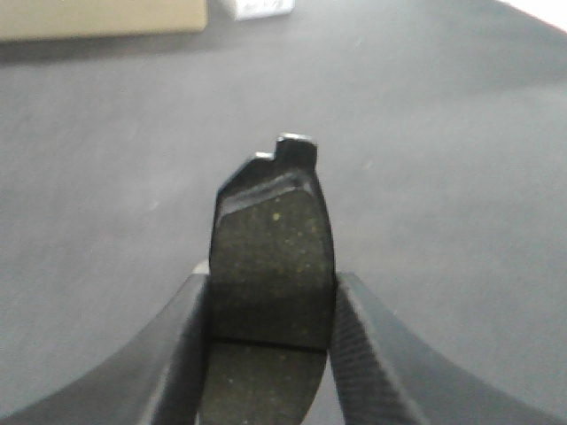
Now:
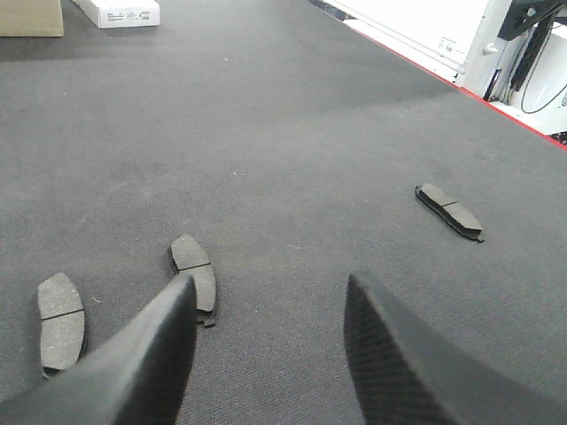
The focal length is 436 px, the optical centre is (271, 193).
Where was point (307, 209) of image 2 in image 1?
[449, 206]
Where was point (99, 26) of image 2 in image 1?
[237, 17]
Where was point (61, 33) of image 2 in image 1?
[203, 26]
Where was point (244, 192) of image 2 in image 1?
[380, 186]
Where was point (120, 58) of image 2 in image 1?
[255, 48]
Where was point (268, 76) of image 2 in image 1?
[404, 58]
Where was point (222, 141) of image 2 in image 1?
[356, 131]
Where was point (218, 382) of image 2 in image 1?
hidden
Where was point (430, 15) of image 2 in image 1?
out of view
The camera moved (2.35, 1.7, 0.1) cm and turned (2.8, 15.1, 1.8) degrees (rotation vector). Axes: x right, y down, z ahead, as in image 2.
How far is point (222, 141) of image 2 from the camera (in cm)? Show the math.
Same point in image 1: (356, 131)
Lens distortion: small
Corrected for the turn = (356, 131) rotated by (-2.8, -15.1, -1.8) degrees = (238, 153)
Disparity in x = 238 - 222 = 16 px
Pixels from centre = 238 - 271 = -33 px
Depth = (focal length · move right - pixels from centre · move ahead) / disparity = (436 · 2.35 - (-33) · 0.1) / 16 = (1024.6 - (-3.3)) / 16 = 1027.9 / 16 = 64.2 cm
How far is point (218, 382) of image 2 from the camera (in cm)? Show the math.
Same point in image 1: hidden, so can't triangulate
Estimated depth ≈ 35.4 cm
